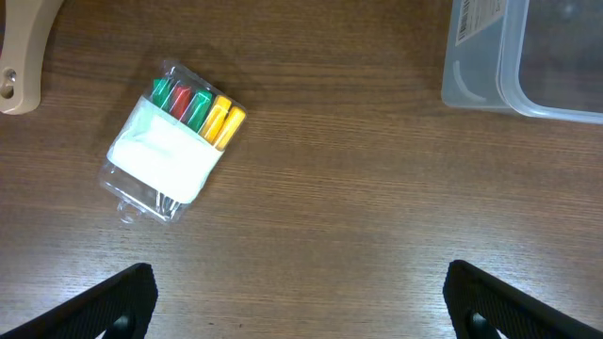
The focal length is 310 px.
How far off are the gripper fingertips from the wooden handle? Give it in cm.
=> 27.6 centimetres
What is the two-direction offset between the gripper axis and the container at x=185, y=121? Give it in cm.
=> left: 8.5 centimetres, then up: 0.7 centimetres
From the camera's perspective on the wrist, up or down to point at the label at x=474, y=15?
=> up
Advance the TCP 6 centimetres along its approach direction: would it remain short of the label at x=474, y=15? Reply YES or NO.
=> YES
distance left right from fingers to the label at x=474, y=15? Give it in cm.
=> right: 11.0 centimetres
